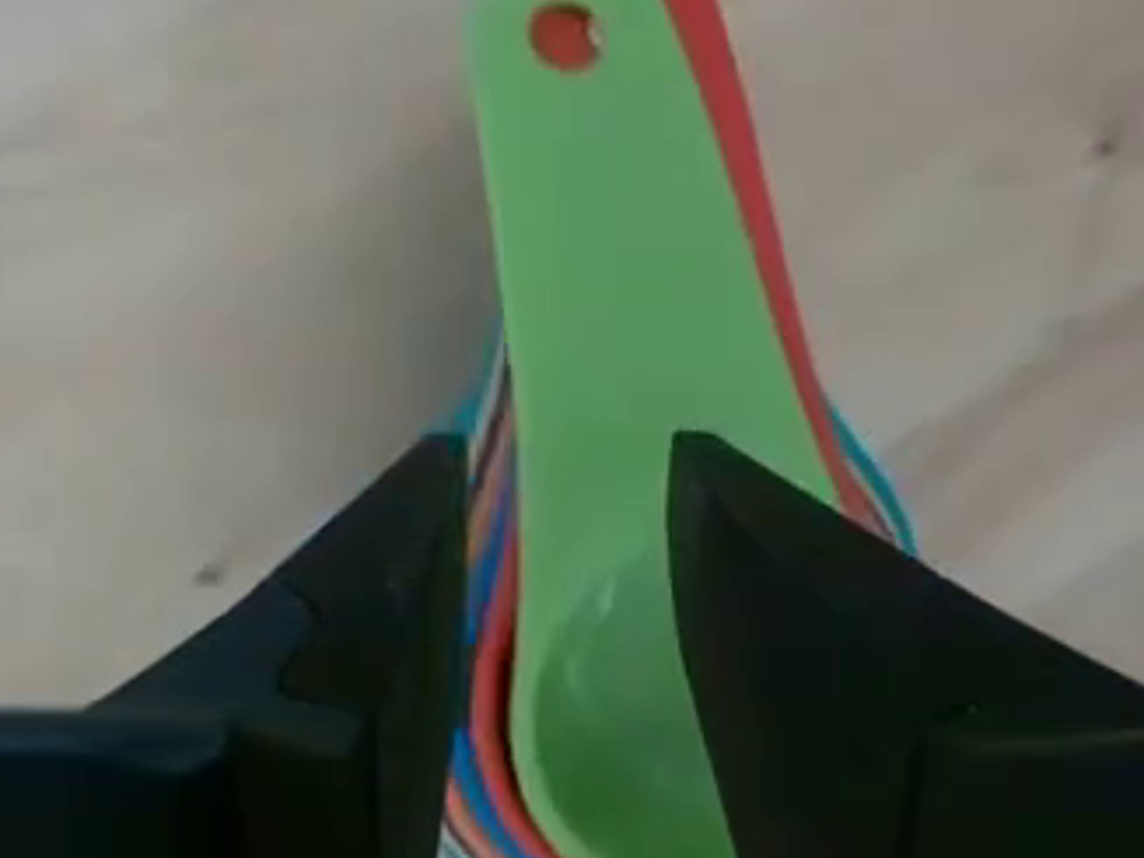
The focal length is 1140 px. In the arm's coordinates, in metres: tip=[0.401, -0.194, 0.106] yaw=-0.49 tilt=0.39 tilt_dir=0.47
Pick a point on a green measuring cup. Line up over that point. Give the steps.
Green measuring cup: at (638, 320)
Where the gripper would land: (380, 364)
Offset right in the image ~ 0.020 m
Offset up in the image ~ 0.014 m
Image right, in the arm's axes = (cos(yaw), sin(yaw)) = (cos(-0.49), sin(-0.49)) = (0.882, -0.471)
Image up, in the arm's axes = (-sin(yaw), cos(yaw)) = (0.471, 0.882)
Move = offset right * image right + offset up * image up = 0.020 * (0.882, -0.471) + 0.014 * (0.471, 0.882) = (0.024, 0.003) m
New position = tip + move = (0.401, -0.194) + (0.024, 0.003) = (0.425, -0.191) m
Distance to move = sqrt(0.024**2 + 0.003**2) = 0.024 m
Lined up already (within 0.02 m)? 0.024 >= 0.02, so no
